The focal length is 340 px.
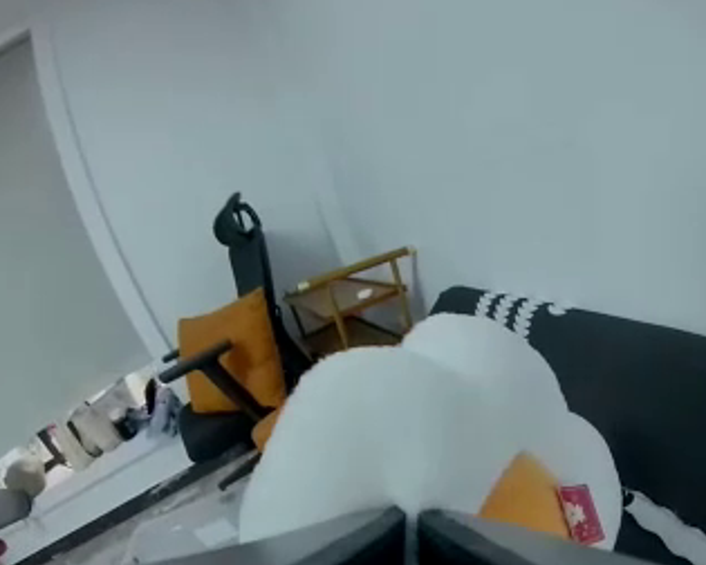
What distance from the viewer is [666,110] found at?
299 mm

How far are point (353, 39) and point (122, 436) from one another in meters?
1.892

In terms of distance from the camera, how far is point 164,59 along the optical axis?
136.1 centimetres

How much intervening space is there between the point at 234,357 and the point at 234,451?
2.883 feet

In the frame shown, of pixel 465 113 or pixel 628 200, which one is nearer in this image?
pixel 628 200

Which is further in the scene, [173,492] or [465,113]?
[173,492]

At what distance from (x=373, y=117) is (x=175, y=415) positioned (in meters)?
1.500

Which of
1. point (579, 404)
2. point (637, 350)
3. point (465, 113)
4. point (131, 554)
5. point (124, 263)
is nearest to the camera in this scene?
point (637, 350)

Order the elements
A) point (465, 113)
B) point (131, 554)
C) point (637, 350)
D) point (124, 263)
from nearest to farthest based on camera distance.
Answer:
point (637, 350) → point (465, 113) → point (131, 554) → point (124, 263)

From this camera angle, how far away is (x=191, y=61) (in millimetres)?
1395

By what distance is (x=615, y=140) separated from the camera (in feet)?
1.246

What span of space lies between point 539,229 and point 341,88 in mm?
797

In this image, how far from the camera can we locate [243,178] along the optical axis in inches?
59.96

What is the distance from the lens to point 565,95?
426 millimetres

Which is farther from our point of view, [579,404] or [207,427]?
[207,427]

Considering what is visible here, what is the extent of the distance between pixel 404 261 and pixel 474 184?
0.450 meters

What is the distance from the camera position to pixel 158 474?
1.502 m

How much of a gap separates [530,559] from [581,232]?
57.0 cm

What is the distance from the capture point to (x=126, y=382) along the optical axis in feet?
5.398

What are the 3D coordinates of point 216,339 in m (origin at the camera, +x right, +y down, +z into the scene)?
(-0.471, 0.185, 1.141)

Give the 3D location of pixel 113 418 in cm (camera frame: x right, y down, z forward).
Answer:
(-120.1, 61.0, 145.2)

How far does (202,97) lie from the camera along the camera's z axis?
4.693 feet

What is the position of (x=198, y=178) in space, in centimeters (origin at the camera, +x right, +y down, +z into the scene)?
(-67.9, -46.3, 146.9)
